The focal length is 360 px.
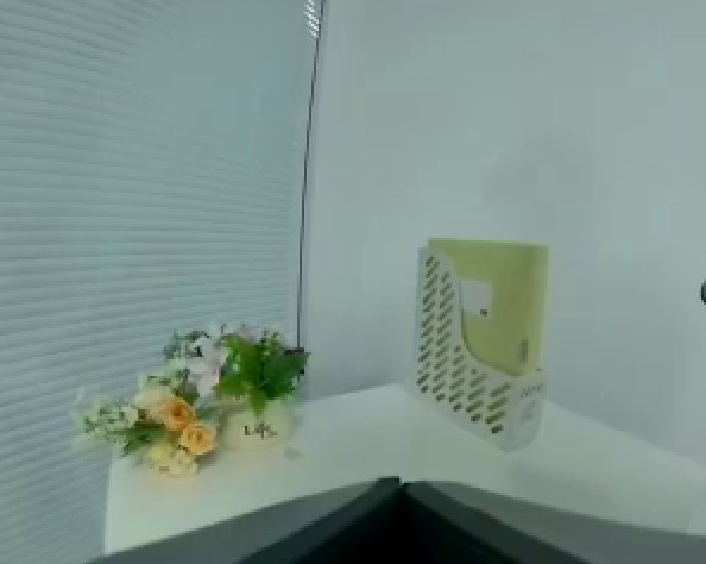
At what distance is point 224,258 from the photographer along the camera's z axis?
84.6 centimetres

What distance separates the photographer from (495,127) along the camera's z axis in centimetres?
95.3

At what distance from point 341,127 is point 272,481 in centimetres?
98.4

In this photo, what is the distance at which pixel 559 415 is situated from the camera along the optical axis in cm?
60.9

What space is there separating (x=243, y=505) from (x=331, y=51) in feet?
3.70

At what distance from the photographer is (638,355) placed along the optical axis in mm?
743

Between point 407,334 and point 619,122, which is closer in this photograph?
point 619,122

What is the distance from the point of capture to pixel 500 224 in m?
0.95

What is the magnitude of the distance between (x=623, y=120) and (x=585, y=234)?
1.092 ft

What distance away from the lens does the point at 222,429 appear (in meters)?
0.50

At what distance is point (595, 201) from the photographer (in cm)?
80.8

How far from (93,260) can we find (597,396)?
120.4cm

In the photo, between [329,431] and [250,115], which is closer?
[329,431]

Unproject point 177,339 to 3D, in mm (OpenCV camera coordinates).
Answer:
(-268, 83, 524)

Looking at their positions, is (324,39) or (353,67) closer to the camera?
(324,39)

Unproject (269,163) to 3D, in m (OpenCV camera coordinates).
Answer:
(-0.216, -0.305, 0.909)

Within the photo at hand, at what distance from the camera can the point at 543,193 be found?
0.89 metres

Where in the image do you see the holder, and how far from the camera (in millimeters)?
[462, 370], 594 millimeters
